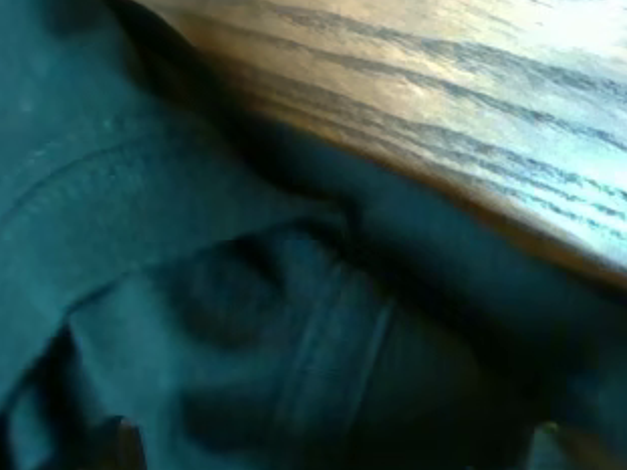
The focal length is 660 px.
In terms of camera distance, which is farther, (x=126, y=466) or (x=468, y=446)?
(x=468, y=446)

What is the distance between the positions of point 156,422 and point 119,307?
19 mm

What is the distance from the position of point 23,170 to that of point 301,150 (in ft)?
0.241

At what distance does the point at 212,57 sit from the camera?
0.193 m

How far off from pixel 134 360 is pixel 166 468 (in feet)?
0.061

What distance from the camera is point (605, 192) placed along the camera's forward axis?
14.0 centimetres

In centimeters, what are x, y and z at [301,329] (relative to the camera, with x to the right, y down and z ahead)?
(-0.2, 1.6, 11.2)

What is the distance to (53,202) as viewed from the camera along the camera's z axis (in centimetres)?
11.0

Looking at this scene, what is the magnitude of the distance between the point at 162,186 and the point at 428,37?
8.3 cm

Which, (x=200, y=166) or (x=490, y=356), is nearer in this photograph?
(x=200, y=166)

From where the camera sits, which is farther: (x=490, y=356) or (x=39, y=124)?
(x=490, y=356)

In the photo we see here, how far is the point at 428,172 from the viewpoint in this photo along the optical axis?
16.1 centimetres

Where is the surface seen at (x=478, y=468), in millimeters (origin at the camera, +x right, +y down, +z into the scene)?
(30, 42, 118)

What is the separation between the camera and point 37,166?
0.112 m

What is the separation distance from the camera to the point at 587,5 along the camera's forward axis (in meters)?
0.138

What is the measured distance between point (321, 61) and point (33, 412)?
10.9 centimetres

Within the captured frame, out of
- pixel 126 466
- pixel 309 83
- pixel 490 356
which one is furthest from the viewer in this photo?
pixel 309 83

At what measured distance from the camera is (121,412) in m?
0.109

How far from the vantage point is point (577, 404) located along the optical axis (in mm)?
130

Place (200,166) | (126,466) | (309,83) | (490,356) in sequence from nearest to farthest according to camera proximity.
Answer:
(126,466)
(200,166)
(490,356)
(309,83)

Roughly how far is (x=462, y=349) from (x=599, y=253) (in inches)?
1.74

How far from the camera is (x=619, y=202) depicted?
0.139 meters

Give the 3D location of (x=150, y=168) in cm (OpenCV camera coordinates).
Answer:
(-2.7, -1.1, 10.9)
